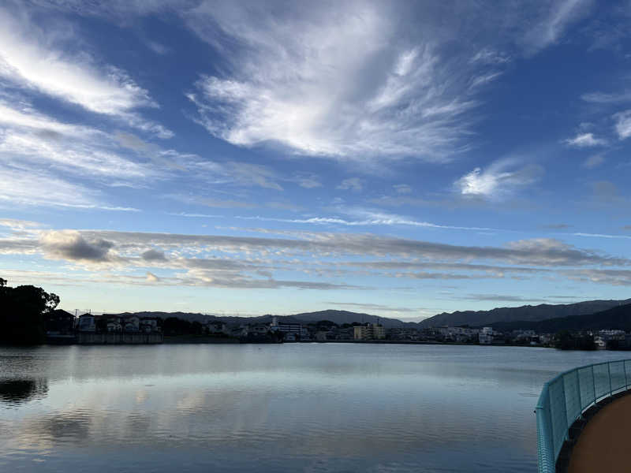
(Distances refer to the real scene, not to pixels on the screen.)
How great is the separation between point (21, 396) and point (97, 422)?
15.4 m

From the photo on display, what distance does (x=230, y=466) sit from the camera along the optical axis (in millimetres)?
20922

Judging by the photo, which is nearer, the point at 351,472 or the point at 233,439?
the point at 351,472

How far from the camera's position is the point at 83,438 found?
2533cm

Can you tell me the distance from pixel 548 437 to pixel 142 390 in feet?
142

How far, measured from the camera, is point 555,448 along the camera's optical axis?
1262 centimetres

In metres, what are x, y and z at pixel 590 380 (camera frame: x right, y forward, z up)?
(10.57, 19.59, -5.54)

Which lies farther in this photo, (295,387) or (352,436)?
(295,387)

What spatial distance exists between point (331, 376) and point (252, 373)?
11438 millimetres

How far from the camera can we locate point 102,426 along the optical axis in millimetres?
28719

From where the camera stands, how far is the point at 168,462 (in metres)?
21.3

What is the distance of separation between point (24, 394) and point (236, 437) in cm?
2545

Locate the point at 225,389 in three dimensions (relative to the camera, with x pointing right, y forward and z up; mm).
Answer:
(-8732, 49250, -14757)

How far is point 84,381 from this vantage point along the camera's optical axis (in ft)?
179

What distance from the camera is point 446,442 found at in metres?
25.4

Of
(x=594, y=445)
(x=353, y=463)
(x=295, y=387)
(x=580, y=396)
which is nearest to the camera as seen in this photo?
(x=594, y=445)

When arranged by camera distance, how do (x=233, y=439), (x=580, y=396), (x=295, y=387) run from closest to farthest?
(x=580, y=396), (x=233, y=439), (x=295, y=387)

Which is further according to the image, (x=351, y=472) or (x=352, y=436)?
(x=352, y=436)

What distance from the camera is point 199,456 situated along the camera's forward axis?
73.7 feet

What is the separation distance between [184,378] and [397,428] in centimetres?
3772

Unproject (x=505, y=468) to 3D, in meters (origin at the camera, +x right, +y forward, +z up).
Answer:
(7.74, 20.70, -9.44)

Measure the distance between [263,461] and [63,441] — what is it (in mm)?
10334

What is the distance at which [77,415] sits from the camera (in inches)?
1270
